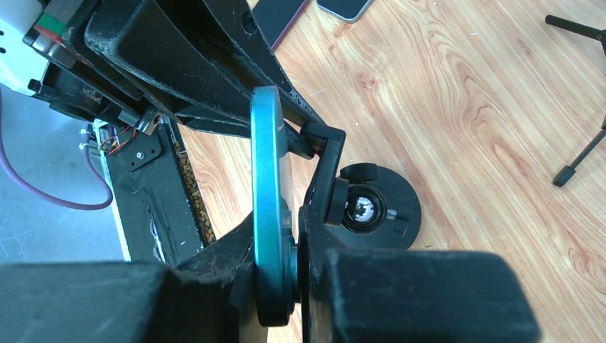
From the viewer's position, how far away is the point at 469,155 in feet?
1.125

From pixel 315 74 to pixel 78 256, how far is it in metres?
0.462

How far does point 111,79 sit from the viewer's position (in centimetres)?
10.9

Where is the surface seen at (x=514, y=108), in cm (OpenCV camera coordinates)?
(23.9, -6.8, 33.8)

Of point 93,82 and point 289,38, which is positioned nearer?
point 93,82

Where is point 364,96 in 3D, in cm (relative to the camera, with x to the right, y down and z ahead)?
(8.3, -9.3, 39.3)

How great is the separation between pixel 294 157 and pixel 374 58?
0.541 feet

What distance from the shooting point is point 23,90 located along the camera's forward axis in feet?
1.134

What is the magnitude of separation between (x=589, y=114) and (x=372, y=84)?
0.747 feet

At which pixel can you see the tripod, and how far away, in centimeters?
(565,175), 29.9 centimeters

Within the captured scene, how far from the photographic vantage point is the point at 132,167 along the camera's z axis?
475 millimetres

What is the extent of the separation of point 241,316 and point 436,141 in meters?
0.344

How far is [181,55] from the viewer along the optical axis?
0.348 ft

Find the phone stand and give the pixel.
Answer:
(372, 215)

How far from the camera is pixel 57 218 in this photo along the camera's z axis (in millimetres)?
508

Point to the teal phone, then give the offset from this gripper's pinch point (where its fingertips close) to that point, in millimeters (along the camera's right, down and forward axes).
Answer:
[268, 143], offset (-3, -25, -66)

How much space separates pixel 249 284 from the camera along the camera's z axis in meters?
0.072

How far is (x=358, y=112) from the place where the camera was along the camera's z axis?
1.283 ft

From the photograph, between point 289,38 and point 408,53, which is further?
point 289,38

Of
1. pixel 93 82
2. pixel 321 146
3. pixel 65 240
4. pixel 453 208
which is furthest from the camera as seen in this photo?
pixel 65 240
